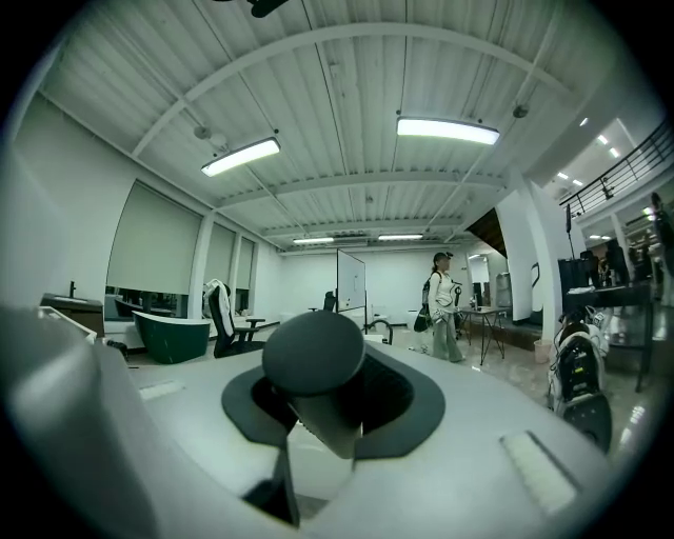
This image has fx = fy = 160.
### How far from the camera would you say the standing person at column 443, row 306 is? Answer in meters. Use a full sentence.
Along the camera's viewing axis, the standing person at column 443, row 306 is 1.820 meters out.

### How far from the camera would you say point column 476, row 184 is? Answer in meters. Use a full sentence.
Along the camera's viewing axis, point column 476, row 184 is 1.949 meters out.

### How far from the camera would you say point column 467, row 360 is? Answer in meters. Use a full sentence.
Along the camera's viewing axis, point column 467, row 360 is 1.758 meters out.

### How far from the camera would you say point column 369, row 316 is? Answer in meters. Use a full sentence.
Along the camera's viewing axis, point column 369, row 316 is 4.763 meters out.

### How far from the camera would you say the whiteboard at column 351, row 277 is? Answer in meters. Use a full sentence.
Along the camera's viewing axis, the whiteboard at column 351, row 277 is 2.582 meters out.

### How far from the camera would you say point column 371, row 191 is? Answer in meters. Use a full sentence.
Along the camera's viewing axis, point column 371, row 191 is 2.765 meters out.

